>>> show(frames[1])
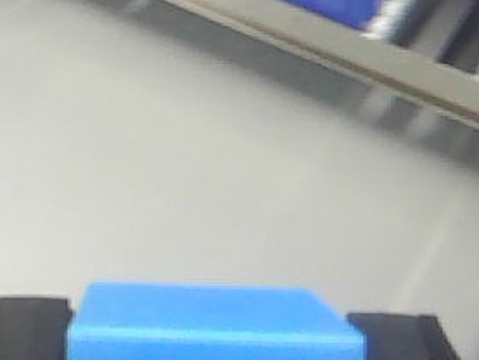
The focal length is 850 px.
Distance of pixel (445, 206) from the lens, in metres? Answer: 1.21 metres
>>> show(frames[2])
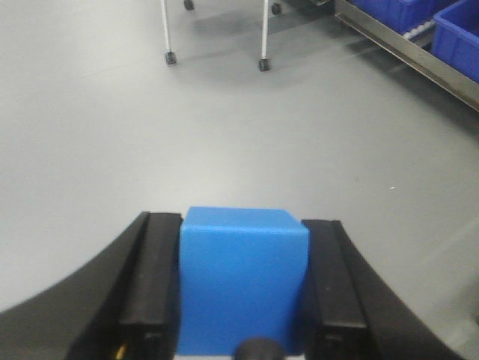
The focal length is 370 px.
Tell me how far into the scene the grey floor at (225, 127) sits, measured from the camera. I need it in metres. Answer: 1.22 metres
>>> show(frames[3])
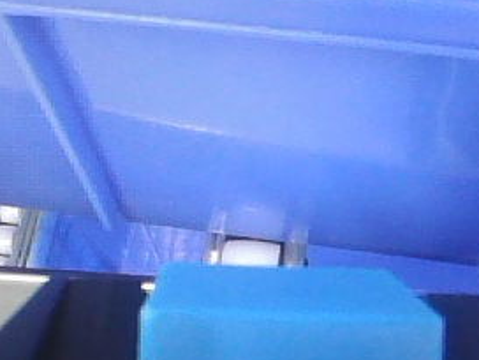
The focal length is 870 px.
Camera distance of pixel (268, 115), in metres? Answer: 0.25 metres
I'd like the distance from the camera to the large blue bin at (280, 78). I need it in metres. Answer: 0.23 metres
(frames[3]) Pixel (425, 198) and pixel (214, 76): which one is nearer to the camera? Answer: Pixel (214, 76)
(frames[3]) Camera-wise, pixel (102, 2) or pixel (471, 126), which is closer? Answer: Pixel (102, 2)
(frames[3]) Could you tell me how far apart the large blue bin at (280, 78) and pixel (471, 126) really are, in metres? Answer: 0.05 metres
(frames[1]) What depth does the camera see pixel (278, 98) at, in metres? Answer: 1.19 metres
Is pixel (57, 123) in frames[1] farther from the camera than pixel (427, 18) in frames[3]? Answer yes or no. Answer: Yes
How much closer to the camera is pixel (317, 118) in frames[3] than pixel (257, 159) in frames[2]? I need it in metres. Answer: 1.03 metres
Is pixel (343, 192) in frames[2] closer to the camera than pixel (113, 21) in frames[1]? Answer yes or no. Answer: Yes
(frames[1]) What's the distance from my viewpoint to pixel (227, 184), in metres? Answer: 1.10 metres
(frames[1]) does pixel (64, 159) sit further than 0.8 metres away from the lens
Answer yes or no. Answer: Yes
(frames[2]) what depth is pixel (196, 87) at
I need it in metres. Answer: 1.26 metres
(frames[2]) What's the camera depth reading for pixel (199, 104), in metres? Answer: 1.19 metres
